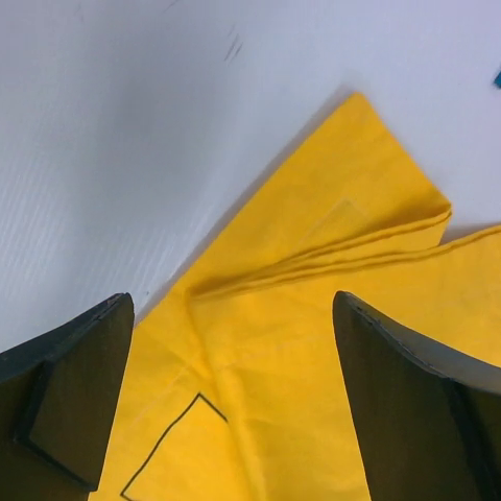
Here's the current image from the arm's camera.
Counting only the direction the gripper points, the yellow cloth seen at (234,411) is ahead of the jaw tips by 10 mm.
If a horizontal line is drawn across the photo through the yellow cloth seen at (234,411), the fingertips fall above it.
